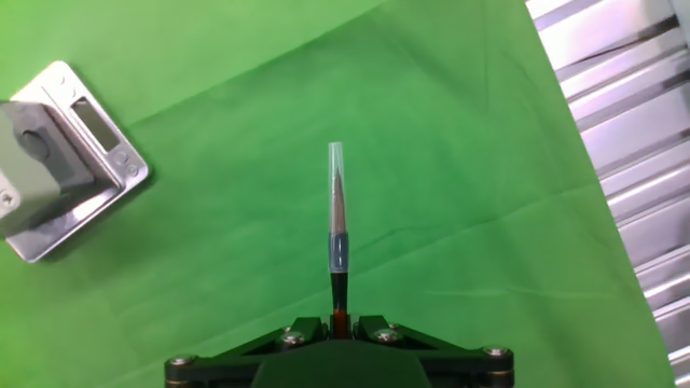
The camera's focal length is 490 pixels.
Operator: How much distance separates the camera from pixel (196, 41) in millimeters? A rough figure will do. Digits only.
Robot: 356
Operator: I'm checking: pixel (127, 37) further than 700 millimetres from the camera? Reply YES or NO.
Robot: NO
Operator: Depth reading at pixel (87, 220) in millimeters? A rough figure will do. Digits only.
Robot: 373
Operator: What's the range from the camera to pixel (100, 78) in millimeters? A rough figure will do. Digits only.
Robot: 363
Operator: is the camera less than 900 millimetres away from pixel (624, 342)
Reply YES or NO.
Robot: YES
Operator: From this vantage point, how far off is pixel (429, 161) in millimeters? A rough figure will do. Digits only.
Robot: 364
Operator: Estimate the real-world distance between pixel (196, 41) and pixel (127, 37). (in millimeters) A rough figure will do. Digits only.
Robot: 51
